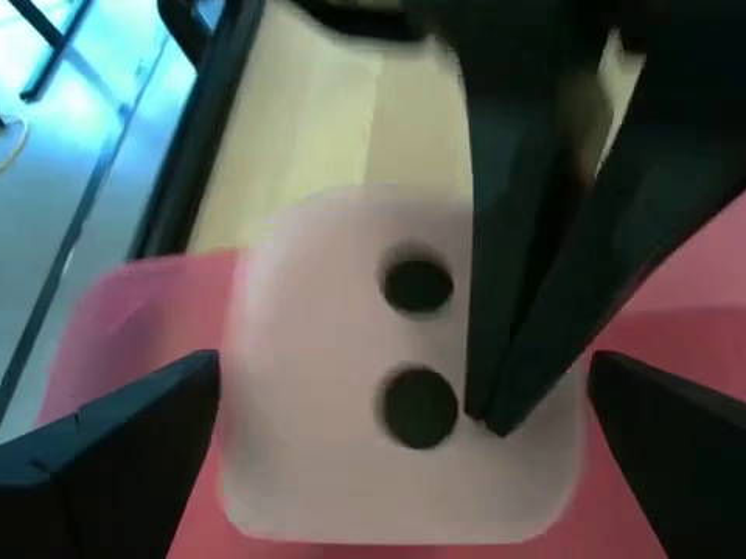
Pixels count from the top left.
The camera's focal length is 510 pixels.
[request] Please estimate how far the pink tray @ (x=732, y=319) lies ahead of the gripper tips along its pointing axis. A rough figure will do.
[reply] 8 cm
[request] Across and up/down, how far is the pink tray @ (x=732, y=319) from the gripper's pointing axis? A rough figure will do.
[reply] 13 cm right, then 2 cm down
